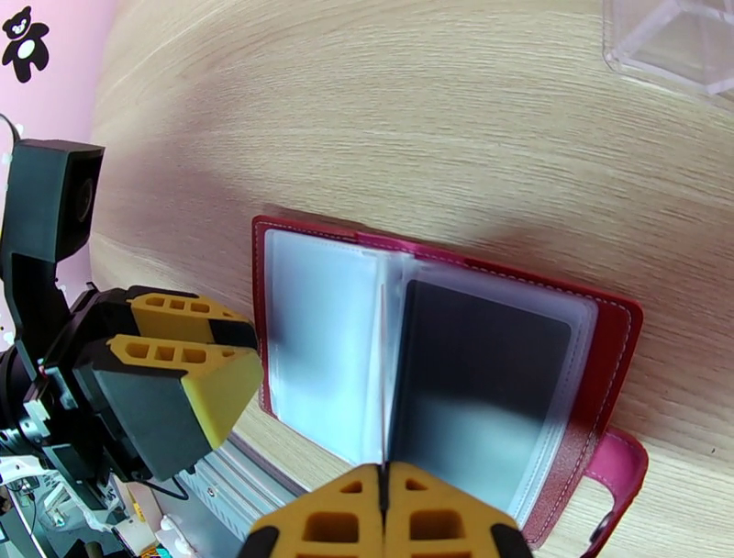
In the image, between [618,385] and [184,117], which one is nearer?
[618,385]

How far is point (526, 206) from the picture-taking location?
0.105 meters

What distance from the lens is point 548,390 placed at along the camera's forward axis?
10.3 cm

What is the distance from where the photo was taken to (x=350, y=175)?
140 millimetres

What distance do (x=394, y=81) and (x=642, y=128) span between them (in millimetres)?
84

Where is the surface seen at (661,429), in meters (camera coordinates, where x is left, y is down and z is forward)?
(-0.088, 0.044, 0.088)

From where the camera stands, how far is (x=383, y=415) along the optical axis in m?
0.143

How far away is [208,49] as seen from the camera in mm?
183

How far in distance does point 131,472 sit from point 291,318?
10.6cm

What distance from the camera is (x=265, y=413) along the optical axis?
0.209 meters

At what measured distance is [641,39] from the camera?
0.070m

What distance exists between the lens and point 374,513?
0.066 metres

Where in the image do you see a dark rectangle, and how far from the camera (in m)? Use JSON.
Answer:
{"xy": [478, 385], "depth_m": 0.116}

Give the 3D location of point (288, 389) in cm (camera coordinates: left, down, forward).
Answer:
(4.4, 4.9, 17.8)

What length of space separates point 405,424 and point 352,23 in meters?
0.156

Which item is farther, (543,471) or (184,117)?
(184,117)

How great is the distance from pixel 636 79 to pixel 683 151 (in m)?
0.024

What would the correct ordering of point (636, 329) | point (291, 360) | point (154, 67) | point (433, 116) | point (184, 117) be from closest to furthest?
point (636, 329)
point (433, 116)
point (291, 360)
point (184, 117)
point (154, 67)
